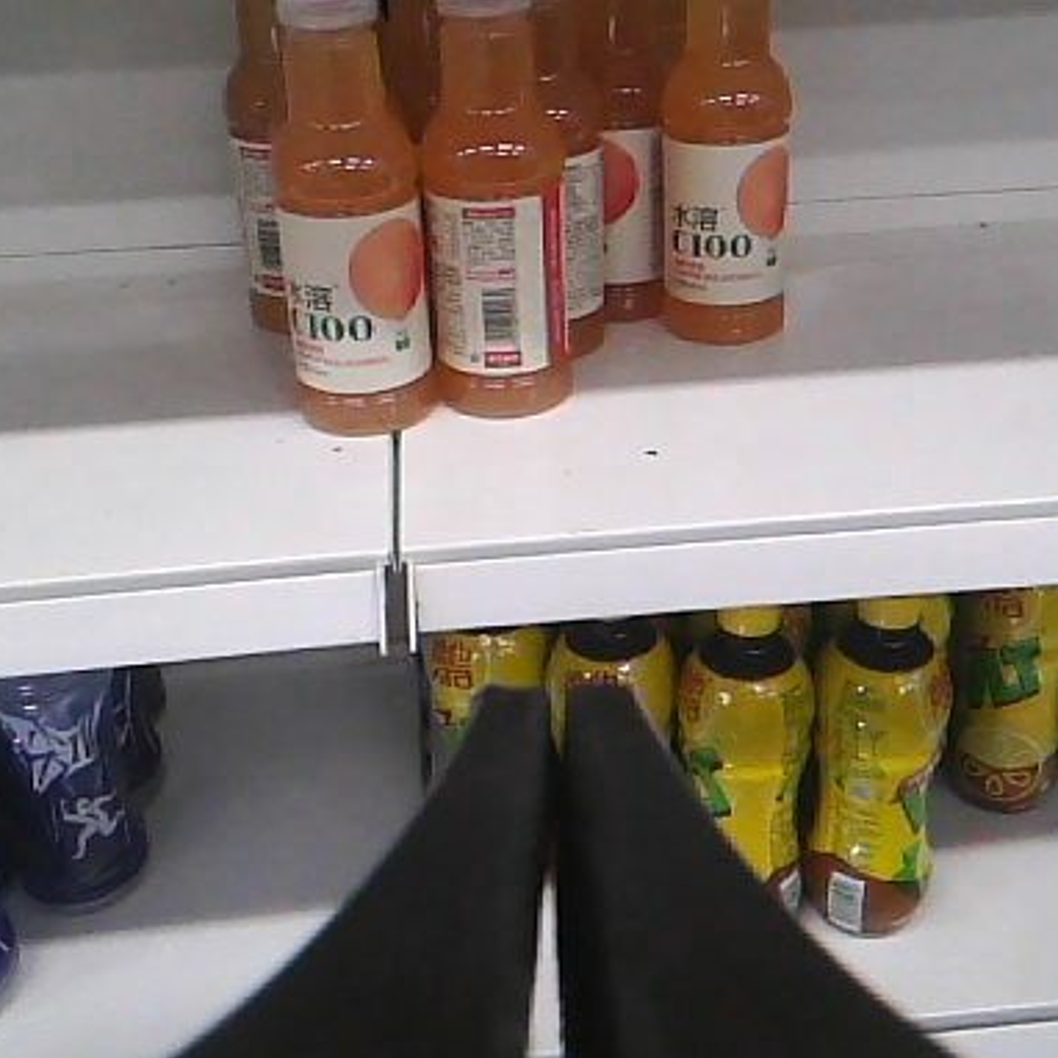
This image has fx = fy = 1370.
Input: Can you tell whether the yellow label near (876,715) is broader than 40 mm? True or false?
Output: True
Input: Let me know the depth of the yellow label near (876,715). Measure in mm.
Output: Somewhere near 666 mm.
